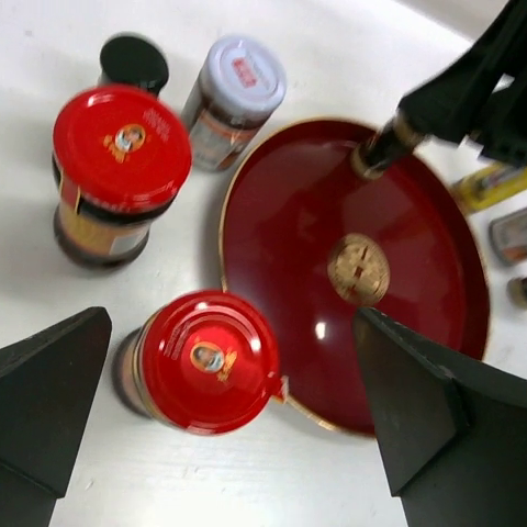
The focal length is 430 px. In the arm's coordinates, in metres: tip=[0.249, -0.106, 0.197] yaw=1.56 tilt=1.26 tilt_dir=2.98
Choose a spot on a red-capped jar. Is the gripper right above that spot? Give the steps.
Red-capped jar: pixel (199, 370)
Where the gripper would land: (186, 340)
Gap right in the picture ≈ 0.007 m
Gap up in the picture ≈ -0.013 m
Picture right, in the arm's axes = (cos(yaw), sin(yaw)) = (cos(1.56), sin(1.56)) = (0.011, 1.000)
Picture up, in the arm's axes = (-sin(yaw), cos(yaw)) = (-1.000, 0.011)
Move = gap right × picture right + gap up × picture up = 0.007 × (0.011, 1.000) + (-0.013) × (-1.000, 0.011) = (0.013, 0.007) m
Goal = tip + move = (0.249, -0.106) + (0.013, 0.007) = (0.262, -0.099) m
Distance to move = √(0.013² + 0.007²) = 0.015 m
Lined up (within 0.02 m)? 0.015 < 0.02, so yes
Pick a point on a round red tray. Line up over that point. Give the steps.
Round red tray: pixel (318, 242)
Where the gripper would land: (186, 340)
Gap right in the picture ≈ 0.164 m
Gap up in the picture ≈ 0.124 m
Picture right, in the arm's axes = (cos(yaw), sin(yaw)) = (cos(1.56), sin(1.56)) = (0.011, 1.000)
Picture up, in the arm's axes = (-sin(yaw), cos(yaw)) = (-1.000, 0.011)
Move = gap right × picture right + gap up × picture up = 0.164 × (0.011, 1.000) + 0.124 × (-1.000, 0.011) = (-0.122, 0.165) m
Goal = tip + move = (0.249, -0.106) + (-0.122, 0.165) = (0.127, 0.059) m
Distance to move = √((-0.122)² + 0.165²) = 0.205 m
Lined up already (within 0.02 m)? 0.205 ≥ 0.02, so no
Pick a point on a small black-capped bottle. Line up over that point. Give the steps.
Small black-capped bottle: pixel (131, 60)
Where the gripper would land: (186, 340)
Gap right in the picture ≈ -0.034 m
Gap up in the picture ≈ 0.169 m
Picture right, in the arm's axes = (cos(yaw), sin(yaw)) = (cos(1.56), sin(1.56)) = (0.011, 1.000)
Picture up, in the arm's axes = (-sin(yaw), cos(yaw)) = (-1.000, 0.011)
Move = gap right × picture right + gap up × picture up = -0.034 × (0.011, 1.000) + 0.169 × (-1.000, 0.011) = (-0.169, -0.032) m
Goal = tip + move = (0.249, -0.106) + (-0.169, -0.032) = (0.080, -0.138) m
Distance to move = √((-0.169)² + (-0.032)²) = 0.172 m
Lined up already (within 0.02 m)? 0.172 ≥ 0.02, so no
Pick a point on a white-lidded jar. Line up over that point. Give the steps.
White-lidded jar: pixel (240, 87)
Where the gripper would land: (186, 340)
Gap right in the picture ≈ 0.041 m
Gap up in the picture ≈ 0.183 m
Picture right, in the arm's axes = (cos(yaw), sin(yaw)) = (cos(1.56), sin(1.56)) = (0.011, 1.000)
Picture up, in the arm's axes = (-sin(yaw), cos(yaw)) = (-1.000, 0.011)
Move = gap right × picture right + gap up × picture up = 0.041 × (0.011, 1.000) + 0.183 × (-1.000, 0.011) = (-0.183, 0.043) m
Goal = tip + move = (0.249, -0.106) + (-0.183, 0.043) = (0.066, -0.063) m
Distance to move = √((-0.183)² + 0.043²) = 0.188 m
Lined up already (within 0.02 m)? 0.188 ≥ 0.02, so no
